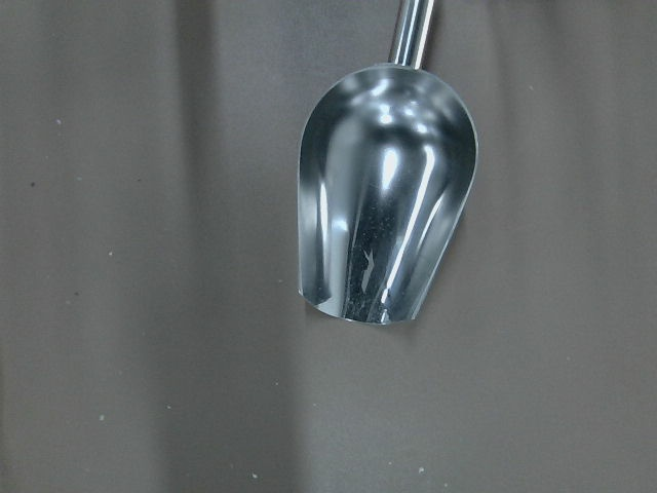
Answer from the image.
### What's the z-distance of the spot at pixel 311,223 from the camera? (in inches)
10.9 in.

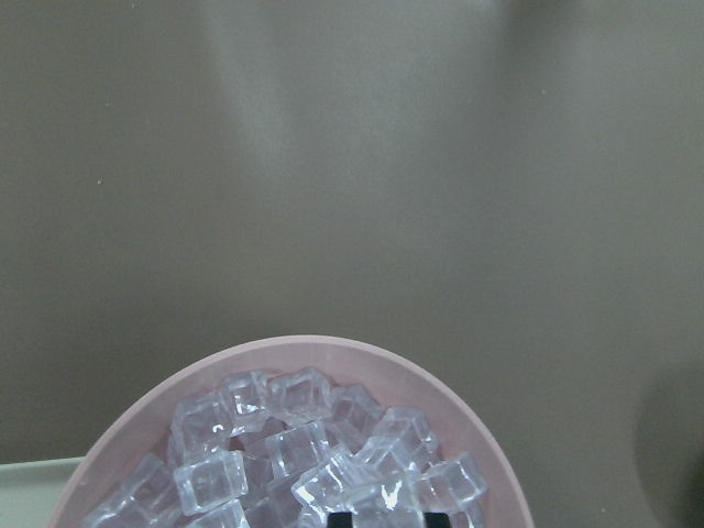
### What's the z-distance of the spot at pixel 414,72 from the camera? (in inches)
16.4 in.

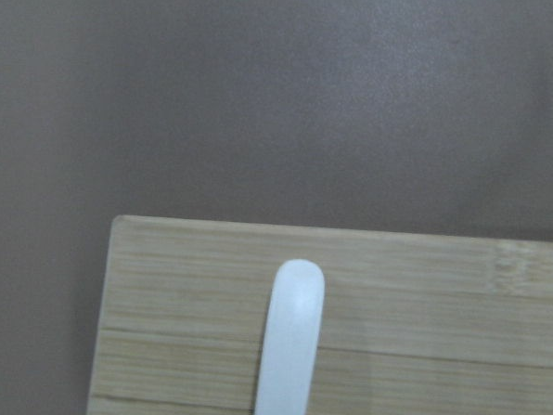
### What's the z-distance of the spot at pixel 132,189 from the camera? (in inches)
6.9 in.

